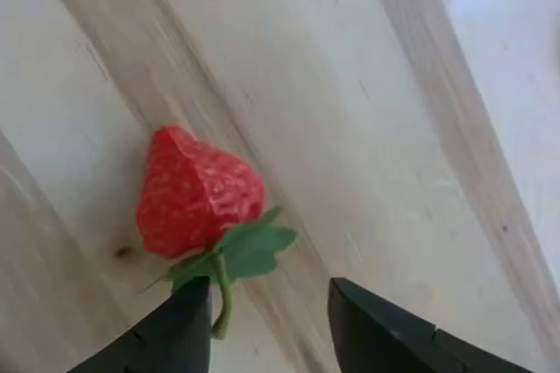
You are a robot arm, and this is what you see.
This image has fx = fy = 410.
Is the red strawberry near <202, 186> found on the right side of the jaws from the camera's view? no
